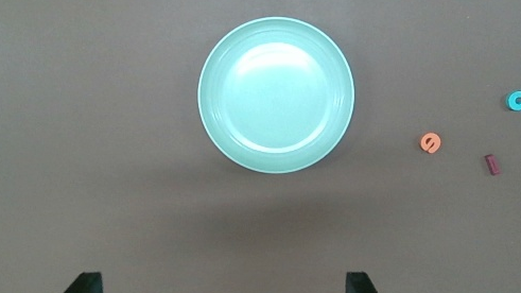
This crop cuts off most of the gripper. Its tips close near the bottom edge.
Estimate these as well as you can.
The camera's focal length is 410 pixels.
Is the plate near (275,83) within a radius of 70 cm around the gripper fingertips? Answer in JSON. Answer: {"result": true}
